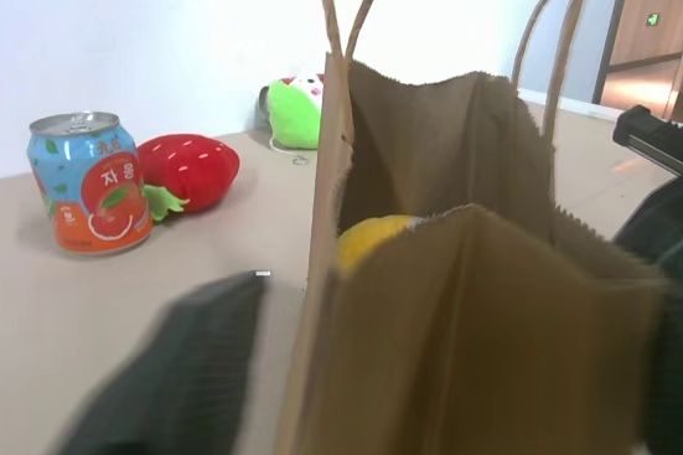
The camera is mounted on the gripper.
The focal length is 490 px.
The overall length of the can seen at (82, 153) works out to 10.1 cm.
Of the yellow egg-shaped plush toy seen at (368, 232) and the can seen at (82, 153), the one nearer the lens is the yellow egg-shaped plush toy.
